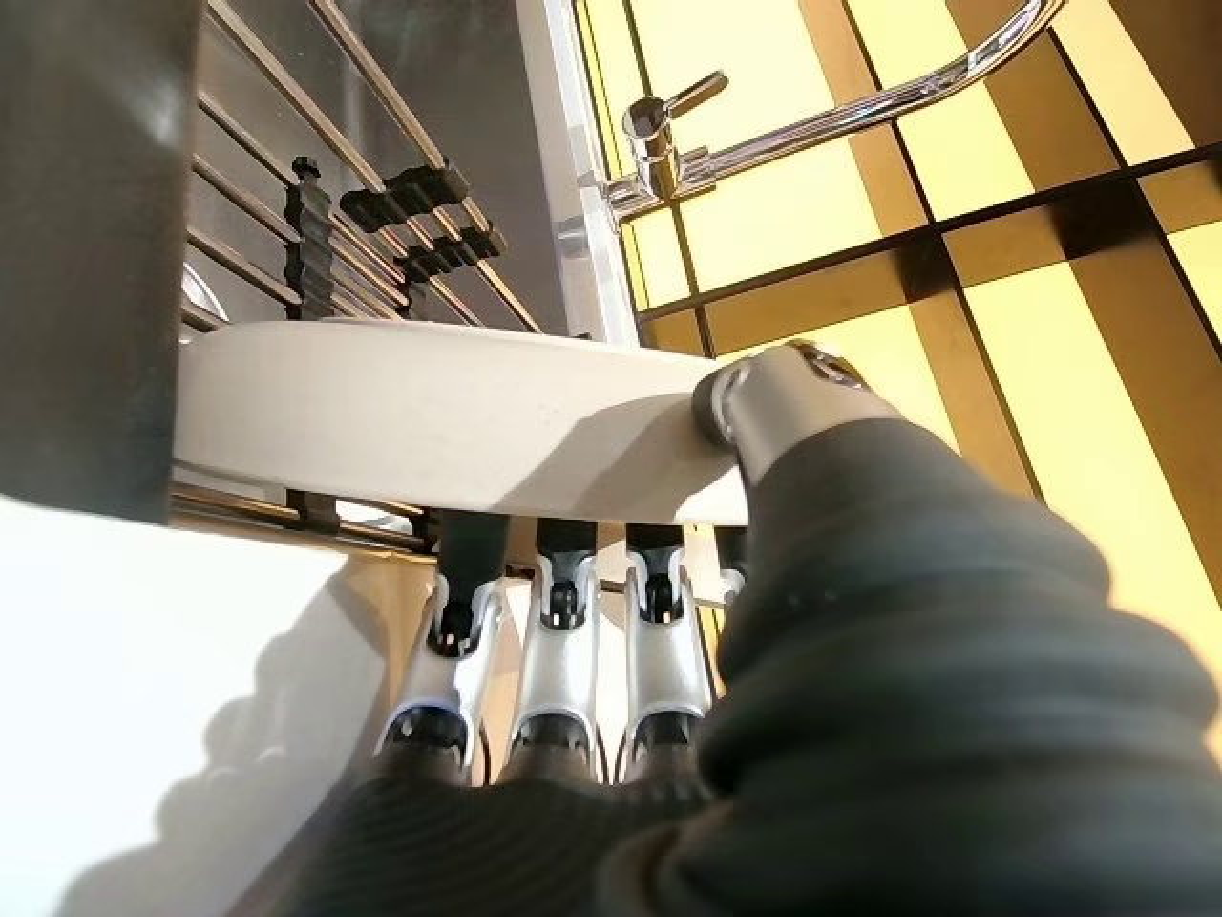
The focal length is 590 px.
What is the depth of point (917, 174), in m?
0.594
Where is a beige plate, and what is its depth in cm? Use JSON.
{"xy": [434, 415], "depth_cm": 10.1}
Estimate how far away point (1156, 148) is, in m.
0.532
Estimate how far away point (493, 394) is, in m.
0.102
